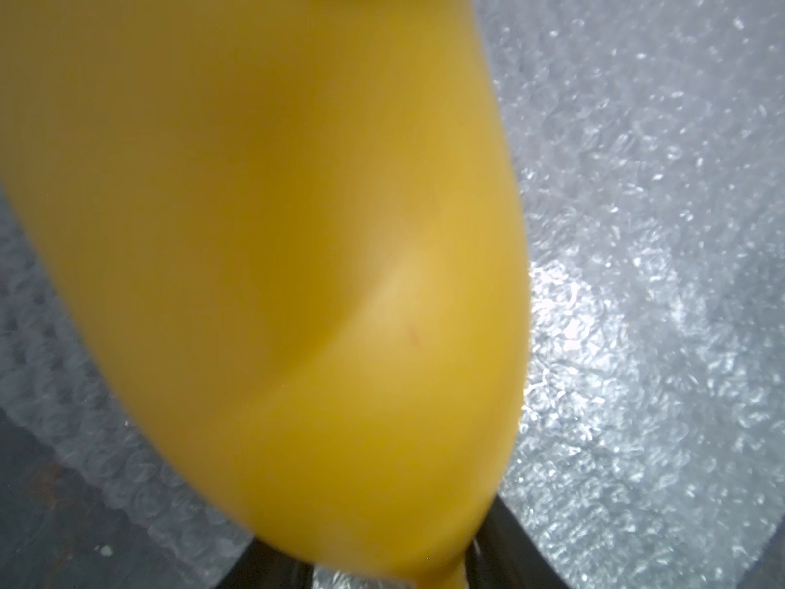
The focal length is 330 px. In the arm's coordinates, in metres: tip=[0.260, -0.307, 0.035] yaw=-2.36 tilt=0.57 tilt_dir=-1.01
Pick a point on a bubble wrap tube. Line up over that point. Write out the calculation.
Bubble wrap tube: at (683, 113)
Spot straight below the gripper: (380, 453)
Error right in the picture ≈ 0.119 m
Error up in the picture ≈ 0.120 m
Picture right, in the arm's axes = (cos(yaw), sin(yaw)) = (cos(-2.36), sin(-2.36)) = (-0.710, -0.704)
Picture up, in the arm's axes = (-sin(yaw), cos(yaw)) = (0.704, -0.710)
Move = error right × picture right + error up × picture up = 0.119 × (-0.710, -0.704) + 0.120 × (0.704, -0.710) = (0.000, -0.169) m
New position = tip + move = (0.260, -0.307) + (0.000, -0.169) = (0.260, -0.476) m
Length of the move = √(0.000² + (-0.169)²) = 0.169 m
Lined up before moving (within 0.02 m)? 0.169 ≥ 0.02, so no
